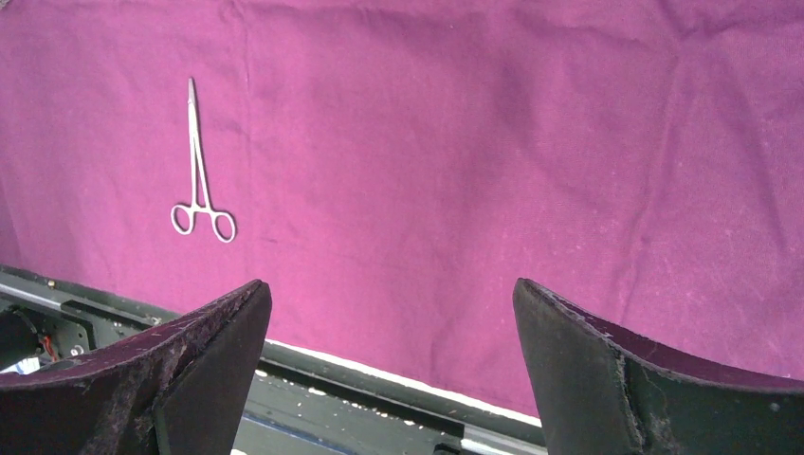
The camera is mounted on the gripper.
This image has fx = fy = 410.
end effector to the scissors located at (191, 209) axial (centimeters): 18
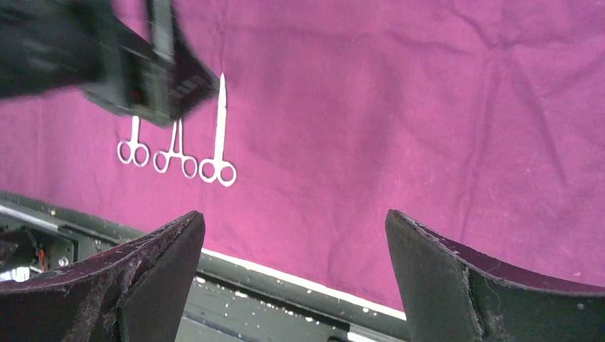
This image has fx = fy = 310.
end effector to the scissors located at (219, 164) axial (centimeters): 18
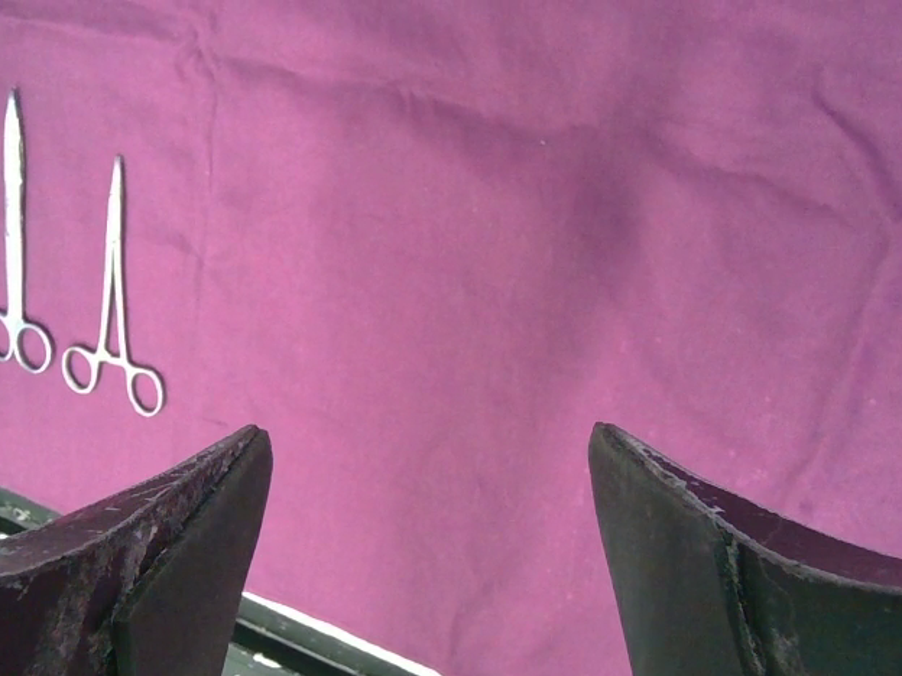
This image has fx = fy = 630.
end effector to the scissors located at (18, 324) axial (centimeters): 17
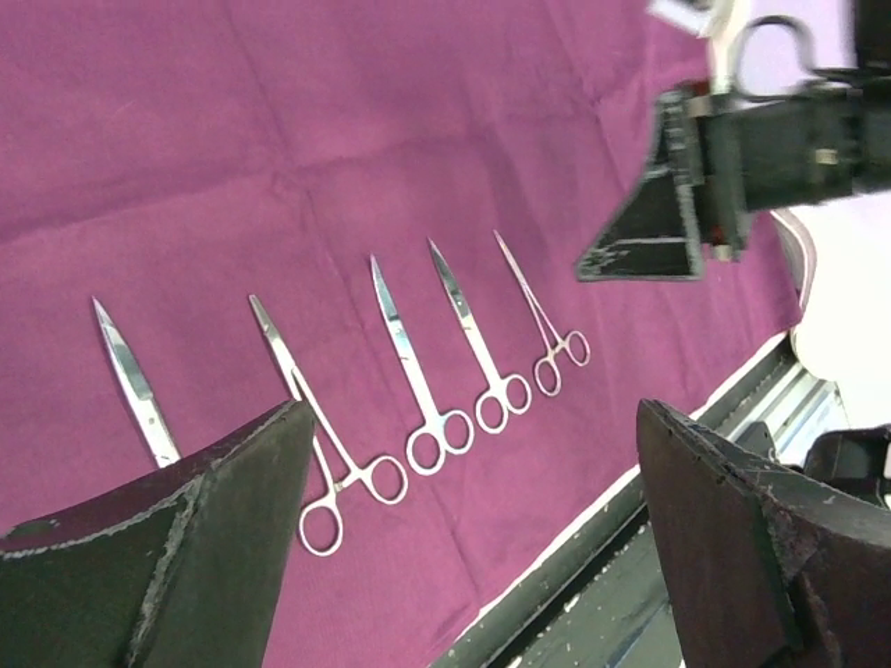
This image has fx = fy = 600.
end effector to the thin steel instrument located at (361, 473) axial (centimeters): 8
